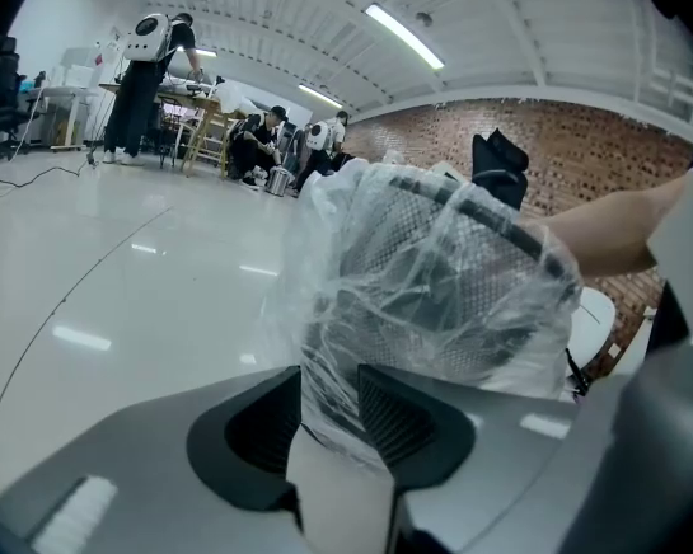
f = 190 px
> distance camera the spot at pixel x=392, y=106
3.254 meters
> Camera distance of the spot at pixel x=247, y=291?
0.378 meters
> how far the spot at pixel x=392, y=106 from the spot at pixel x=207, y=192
4.258 meters
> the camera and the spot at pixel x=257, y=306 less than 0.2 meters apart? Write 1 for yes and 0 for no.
0
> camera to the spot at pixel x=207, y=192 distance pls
1.040 meters
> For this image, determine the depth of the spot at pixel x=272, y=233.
0.804 meters
